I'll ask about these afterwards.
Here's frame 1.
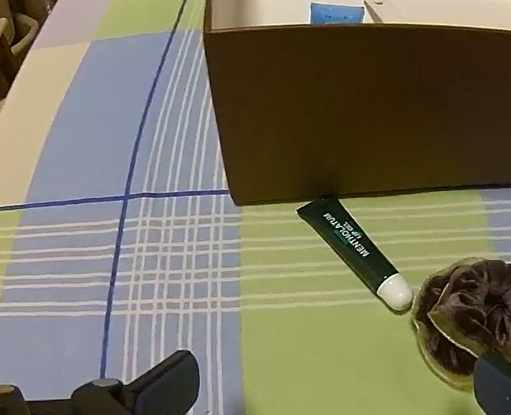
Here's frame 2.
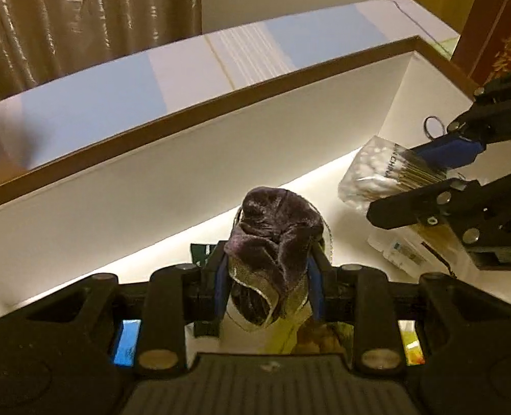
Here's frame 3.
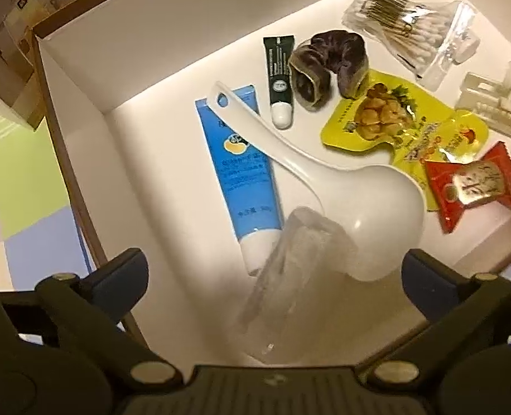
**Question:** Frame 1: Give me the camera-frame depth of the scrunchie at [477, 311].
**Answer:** 19.2 centimetres

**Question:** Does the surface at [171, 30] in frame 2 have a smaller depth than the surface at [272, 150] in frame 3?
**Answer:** no

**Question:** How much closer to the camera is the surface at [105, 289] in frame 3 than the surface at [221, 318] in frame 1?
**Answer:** 13.3 centimetres

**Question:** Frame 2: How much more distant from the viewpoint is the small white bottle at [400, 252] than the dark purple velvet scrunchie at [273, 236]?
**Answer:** 10.4 centimetres

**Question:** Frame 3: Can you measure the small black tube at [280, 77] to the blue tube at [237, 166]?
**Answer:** 7.7 centimetres

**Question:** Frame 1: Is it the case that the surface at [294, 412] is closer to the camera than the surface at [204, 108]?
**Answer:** yes

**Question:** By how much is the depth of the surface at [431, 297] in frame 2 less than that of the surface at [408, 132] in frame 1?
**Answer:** 14.8 centimetres

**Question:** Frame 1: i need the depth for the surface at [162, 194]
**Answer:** 28.7 centimetres

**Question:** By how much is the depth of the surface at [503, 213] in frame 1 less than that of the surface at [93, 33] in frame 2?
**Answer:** 89.2 centimetres

